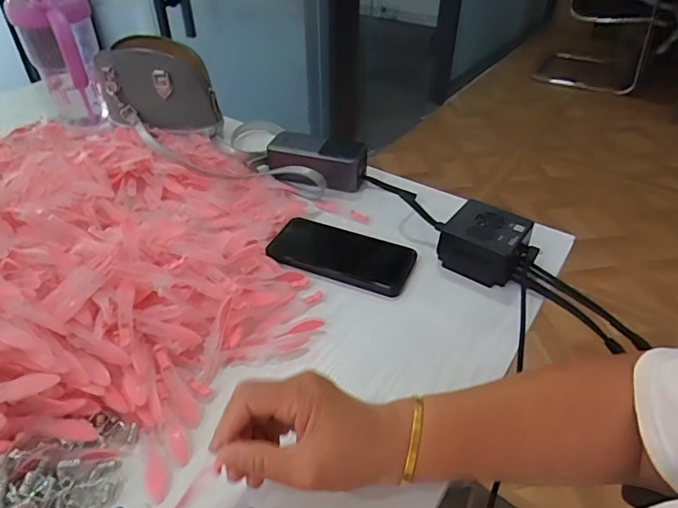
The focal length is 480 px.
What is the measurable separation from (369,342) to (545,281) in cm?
20.5

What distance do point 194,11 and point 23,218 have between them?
1759mm

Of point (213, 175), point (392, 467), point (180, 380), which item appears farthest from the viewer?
point (213, 175)

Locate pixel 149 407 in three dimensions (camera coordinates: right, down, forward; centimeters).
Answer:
(-15.0, 12.1, 37.8)

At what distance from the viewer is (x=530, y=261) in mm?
519

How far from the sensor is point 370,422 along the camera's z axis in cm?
31.4

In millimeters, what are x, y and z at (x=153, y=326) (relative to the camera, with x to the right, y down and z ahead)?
(-160, 62, 413)

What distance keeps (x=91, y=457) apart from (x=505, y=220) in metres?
0.441

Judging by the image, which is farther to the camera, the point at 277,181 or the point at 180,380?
the point at 277,181

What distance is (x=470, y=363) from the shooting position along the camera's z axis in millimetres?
438

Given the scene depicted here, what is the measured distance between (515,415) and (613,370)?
8.0 centimetres

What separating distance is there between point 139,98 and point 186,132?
3.66 inches

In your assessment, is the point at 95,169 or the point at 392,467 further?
the point at 95,169

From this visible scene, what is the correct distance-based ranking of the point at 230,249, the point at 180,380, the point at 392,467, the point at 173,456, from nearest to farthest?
the point at 392,467 → the point at 173,456 → the point at 180,380 → the point at 230,249

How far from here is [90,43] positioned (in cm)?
93.7

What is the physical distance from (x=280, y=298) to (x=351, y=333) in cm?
7.9

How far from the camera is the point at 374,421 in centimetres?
31.6

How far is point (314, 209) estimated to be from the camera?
0.611 metres

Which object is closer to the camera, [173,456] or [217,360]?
[173,456]

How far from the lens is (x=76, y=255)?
1.507 ft

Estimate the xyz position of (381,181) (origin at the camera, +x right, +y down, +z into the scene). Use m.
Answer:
(0.059, -0.102, 0.670)

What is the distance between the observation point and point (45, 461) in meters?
0.342

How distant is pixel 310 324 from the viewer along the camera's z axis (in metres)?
0.457
